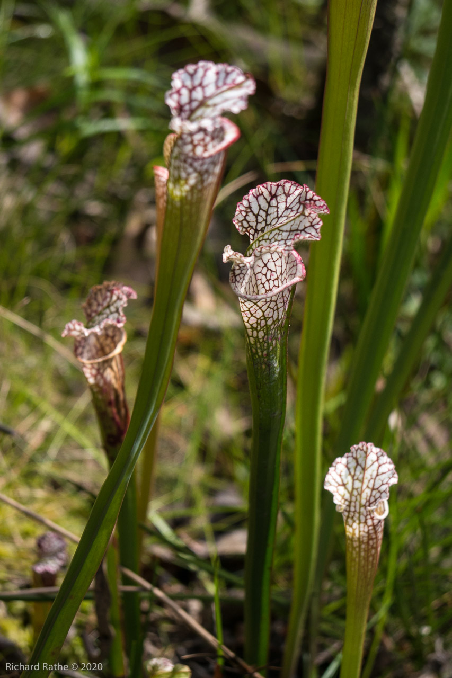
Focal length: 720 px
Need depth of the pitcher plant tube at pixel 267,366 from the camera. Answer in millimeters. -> Approx. 537 millimeters.
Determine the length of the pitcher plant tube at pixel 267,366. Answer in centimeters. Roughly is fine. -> Approx. 36 centimeters.
